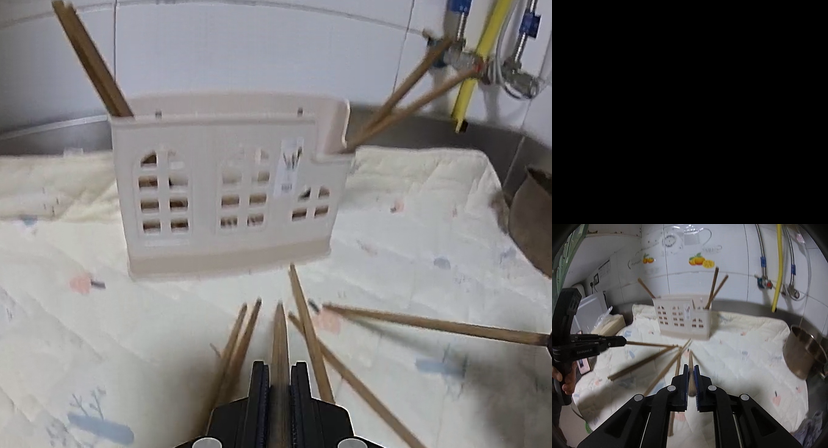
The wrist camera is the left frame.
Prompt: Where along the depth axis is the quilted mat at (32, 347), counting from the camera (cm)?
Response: Close to 22.8 centimetres.

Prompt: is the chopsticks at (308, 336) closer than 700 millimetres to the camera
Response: yes

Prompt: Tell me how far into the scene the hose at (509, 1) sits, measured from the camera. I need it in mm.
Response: 365 millimetres, roughly.

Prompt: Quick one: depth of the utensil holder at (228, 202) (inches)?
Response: 11.3 inches, roughly.

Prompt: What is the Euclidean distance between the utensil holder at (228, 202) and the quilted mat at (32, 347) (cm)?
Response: roughly 19.0 centimetres

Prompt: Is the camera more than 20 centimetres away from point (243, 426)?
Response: no

